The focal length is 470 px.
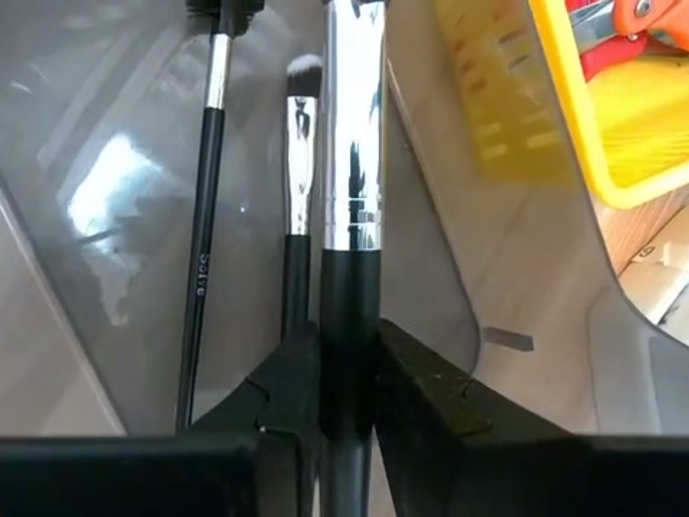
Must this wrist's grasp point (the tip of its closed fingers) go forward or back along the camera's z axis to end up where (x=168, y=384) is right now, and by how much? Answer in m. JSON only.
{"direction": "forward", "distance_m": 0.022}

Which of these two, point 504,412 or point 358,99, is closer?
point 504,412

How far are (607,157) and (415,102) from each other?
2.43 inches

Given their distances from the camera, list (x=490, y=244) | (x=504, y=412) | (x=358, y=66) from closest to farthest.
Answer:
(x=504, y=412) → (x=358, y=66) → (x=490, y=244)

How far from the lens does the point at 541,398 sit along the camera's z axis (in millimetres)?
183

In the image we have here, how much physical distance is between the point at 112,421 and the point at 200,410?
0.97 inches

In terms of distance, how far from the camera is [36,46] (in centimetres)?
11.7

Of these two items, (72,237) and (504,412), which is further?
(72,237)

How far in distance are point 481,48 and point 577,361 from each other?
12.3 cm

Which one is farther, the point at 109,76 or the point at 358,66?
the point at 109,76

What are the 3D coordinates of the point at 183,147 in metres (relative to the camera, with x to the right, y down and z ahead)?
(-0.047, -0.032, 0.131)

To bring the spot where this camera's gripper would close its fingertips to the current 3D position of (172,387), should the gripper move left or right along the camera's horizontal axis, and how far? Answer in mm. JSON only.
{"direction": "left", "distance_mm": 51}

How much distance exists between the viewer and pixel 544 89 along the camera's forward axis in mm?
115

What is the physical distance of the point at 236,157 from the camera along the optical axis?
5.36 inches

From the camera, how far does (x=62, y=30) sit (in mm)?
119

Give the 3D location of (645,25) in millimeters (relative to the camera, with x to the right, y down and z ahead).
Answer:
(104, -81, 169)

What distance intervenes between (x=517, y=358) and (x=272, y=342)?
0.312ft

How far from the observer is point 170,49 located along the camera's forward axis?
0.421 ft

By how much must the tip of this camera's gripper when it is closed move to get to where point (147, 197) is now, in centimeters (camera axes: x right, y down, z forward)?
(-5.7, -3.8, 1.8)

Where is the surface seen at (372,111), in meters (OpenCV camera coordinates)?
(0.005, -0.028, 0.089)

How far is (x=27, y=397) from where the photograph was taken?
0.397ft

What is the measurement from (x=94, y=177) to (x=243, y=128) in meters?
0.044

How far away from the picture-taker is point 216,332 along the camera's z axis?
0.136 metres

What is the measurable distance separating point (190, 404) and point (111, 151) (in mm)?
76

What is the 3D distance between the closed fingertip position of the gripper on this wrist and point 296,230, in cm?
3.9

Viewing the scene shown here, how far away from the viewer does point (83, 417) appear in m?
0.126

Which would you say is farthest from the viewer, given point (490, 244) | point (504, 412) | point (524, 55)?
point (490, 244)
